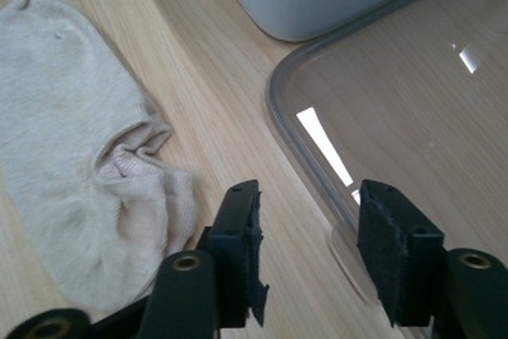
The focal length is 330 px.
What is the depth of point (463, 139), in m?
0.182
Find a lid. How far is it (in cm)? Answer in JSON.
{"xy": [438, 102], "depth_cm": 18.9}
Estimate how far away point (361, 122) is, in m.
0.185
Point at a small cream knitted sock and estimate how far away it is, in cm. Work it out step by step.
Position in the image: (78, 129)
Edge pixels: (5, 181), (159, 112)
Span in pixels = √((159 − 5)² + (181 − 112)²) = 169 px
Actual span ≈ 9.0 cm
Distance = focal length × actual span / span in pixels = 330 × 9.0 / 169 = 17.6 cm
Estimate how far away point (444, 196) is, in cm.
17.3
